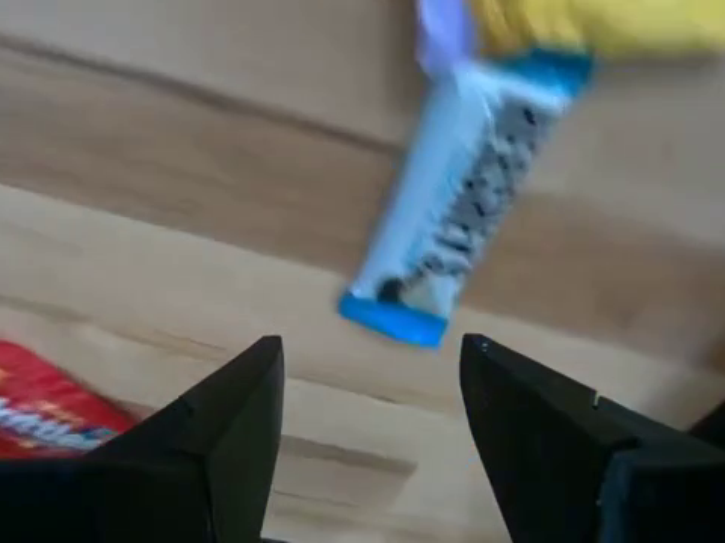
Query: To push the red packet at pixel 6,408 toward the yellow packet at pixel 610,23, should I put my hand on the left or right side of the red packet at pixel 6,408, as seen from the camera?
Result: left
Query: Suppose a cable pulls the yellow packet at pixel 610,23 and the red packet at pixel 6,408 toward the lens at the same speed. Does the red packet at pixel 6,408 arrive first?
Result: no
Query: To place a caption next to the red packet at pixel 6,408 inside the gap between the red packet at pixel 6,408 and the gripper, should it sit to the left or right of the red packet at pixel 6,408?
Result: right
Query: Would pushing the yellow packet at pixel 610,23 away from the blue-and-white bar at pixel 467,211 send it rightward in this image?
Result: yes
